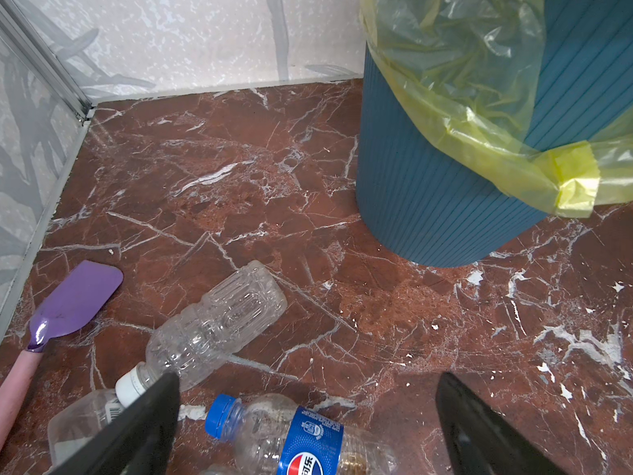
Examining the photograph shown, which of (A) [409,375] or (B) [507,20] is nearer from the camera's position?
(B) [507,20]

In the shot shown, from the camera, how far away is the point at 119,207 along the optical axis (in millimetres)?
369

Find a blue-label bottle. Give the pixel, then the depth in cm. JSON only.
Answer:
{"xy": [311, 443], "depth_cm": 20.7}

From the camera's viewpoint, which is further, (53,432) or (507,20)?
(53,432)

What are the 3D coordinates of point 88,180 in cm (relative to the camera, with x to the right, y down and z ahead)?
(-33.9, -7.9, 39.0)

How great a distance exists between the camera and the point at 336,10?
1.442 feet

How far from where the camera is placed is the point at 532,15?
10.6cm

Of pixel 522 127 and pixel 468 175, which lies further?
pixel 468 175

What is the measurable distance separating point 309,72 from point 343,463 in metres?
0.547

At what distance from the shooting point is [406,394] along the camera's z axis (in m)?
0.271

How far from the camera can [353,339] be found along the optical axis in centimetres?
29.3

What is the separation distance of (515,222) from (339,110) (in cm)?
31.9

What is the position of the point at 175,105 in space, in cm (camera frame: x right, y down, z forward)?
(-24.7, -21.7, 46.3)

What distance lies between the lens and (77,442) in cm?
19.9

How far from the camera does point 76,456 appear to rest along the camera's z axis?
0.060m

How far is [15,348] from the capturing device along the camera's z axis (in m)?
0.287

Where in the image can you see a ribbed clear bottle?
(214, 326)

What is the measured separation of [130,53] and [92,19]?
2.28 inches

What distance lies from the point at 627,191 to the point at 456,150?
0.075 meters
